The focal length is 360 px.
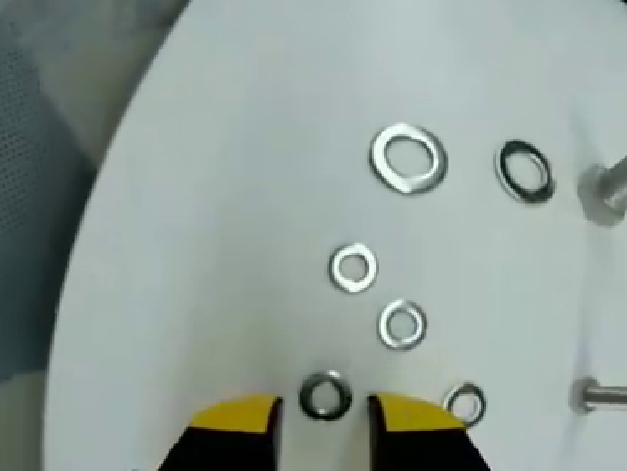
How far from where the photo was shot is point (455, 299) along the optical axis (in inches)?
5.17

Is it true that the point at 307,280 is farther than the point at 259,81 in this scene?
No

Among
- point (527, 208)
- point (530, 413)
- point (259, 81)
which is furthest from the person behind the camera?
point (259, 81)

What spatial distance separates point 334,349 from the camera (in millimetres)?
127

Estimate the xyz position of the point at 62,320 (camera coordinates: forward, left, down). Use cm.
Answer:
(13.2, 11.6, 3.9)

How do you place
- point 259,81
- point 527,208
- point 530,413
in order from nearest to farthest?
point 530,413, point 527,208, point 259,81

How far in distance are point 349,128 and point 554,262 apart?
0.371 feet

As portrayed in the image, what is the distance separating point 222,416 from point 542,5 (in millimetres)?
342

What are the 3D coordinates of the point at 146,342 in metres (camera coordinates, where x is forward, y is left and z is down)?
(0.128, 0.067, 0.043)

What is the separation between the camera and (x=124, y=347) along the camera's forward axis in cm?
12.8

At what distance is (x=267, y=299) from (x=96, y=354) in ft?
0.265

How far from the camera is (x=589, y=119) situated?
0.532 ft

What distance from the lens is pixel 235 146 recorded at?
0.156 m

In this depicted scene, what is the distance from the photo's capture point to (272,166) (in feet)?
0.499

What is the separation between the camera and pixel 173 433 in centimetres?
11.7

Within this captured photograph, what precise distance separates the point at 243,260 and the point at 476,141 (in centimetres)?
12.1

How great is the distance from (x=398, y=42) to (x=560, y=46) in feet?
0.439

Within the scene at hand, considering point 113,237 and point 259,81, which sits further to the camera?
point 259,81

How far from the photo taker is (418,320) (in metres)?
0.129

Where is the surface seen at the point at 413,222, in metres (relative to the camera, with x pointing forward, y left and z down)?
(0.142, -0.041, -0.006)

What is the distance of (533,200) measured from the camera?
144mm

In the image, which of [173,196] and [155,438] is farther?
[173,196]

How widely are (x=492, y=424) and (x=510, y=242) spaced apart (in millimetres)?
77
